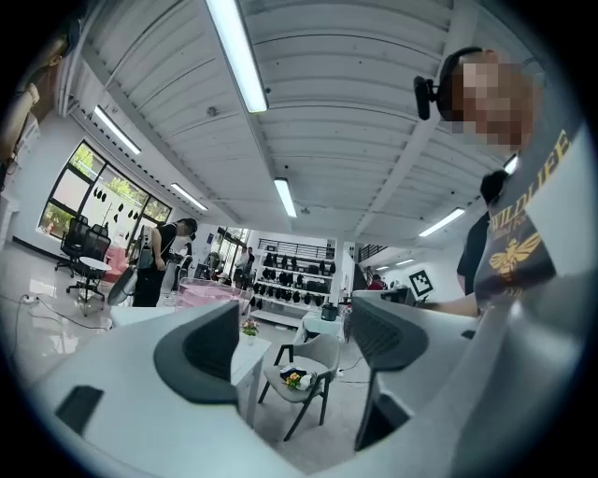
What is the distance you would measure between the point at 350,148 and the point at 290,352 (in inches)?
94.12

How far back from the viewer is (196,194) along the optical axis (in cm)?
342.0

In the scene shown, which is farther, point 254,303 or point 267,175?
point 254,303

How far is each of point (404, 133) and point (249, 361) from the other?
7.896ft

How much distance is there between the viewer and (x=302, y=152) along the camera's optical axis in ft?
5.99

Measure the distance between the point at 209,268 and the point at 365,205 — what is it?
244.35 inches

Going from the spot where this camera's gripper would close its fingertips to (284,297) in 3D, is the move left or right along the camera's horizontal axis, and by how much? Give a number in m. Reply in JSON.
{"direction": "left", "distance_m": 0.325}

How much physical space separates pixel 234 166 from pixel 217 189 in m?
1.16

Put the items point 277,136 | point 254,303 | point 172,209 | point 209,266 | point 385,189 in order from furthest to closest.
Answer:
1. point 209,266
2. point 172,209
3. point 254,303
4. point 385,189
5. point 277,136

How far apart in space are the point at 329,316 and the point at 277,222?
311.6 centimetres

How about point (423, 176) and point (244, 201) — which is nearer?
point (423, 176)

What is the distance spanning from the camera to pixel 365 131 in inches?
52.59

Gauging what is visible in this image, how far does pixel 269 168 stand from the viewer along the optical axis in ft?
6.54

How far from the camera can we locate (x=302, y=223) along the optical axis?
4.18m

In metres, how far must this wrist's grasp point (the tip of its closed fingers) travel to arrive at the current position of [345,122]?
1.87

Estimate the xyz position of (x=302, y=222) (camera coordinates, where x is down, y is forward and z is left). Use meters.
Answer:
(-0.392, 4.103, -0.137)

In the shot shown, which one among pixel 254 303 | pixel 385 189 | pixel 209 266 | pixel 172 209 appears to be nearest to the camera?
pixel 385 189

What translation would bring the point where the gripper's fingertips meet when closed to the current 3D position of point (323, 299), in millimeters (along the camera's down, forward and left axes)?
(1526, 3198, -643)

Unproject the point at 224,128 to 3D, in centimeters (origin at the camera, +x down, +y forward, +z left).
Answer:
(-147.5, 152.6, 99.5)

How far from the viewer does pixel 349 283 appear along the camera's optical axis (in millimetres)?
5436

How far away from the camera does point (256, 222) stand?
15.329ft

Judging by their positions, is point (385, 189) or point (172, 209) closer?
point (385, 189)

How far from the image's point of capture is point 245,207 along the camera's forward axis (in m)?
3.75

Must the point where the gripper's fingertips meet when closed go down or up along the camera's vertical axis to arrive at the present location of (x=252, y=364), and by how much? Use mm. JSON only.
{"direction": "down", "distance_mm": 518}

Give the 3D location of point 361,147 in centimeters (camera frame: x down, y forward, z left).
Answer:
(-114.5, 156.8, -82.4)

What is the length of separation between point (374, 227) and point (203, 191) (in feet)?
14.68

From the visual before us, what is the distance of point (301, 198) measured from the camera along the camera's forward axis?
2920 millimetres
